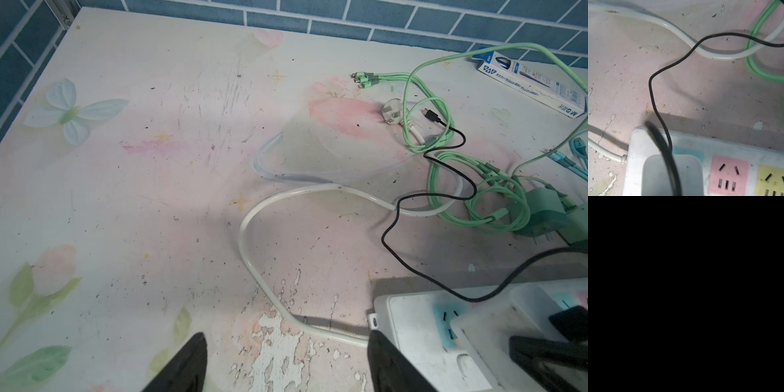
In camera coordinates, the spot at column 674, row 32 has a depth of 19.9 centimeters.
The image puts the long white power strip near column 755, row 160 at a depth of 15.0 centimeters.
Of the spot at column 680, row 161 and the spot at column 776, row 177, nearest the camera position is the spot at column 680, row 161.
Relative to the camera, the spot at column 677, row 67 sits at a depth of 19.7 centimeters.
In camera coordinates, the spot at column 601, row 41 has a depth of 20.7 centimeters.
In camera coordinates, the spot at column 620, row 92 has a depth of 19.6 centimeters.
